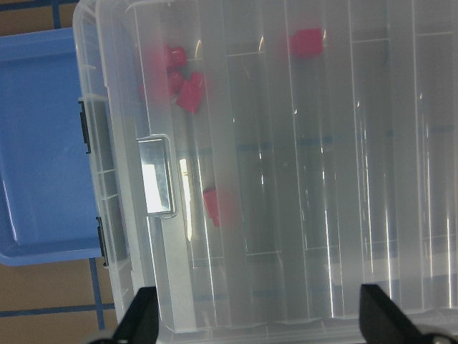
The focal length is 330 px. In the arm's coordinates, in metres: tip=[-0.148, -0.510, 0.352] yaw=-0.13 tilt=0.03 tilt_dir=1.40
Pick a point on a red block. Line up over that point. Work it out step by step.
Red block: pixel (305, 42)
Where the gripper would land: (240, 191)
Offset right in the picture: about 0.059 m
Offset up in the picture: about 0.164 m
Picture right, in the arm's axes = (cos(yaw), sin(yaw)) = (cos(-0.13), sin(-0.13)) = (0.992, -0.130)
Picture up, in the arm's axes = (-sin(yaw), cos(yaw)) = (0.130, 0.992)
Move = offset right * picture right + offset up * picture up = 0.059 * (0.992, -0.130) + 0.164 * (0.130, 0.992) = (0.080, 0.155) m
Goal = tip + move = (-0.148, -0.510) + (0.080, 0.155) = (-0.068, -0.355) m
Distance to move = sqrt(0.080^2 + 0.155^2) = 0.174 m
Already lined up (within 0.02 m)? 0.174 >= 0.02, so no
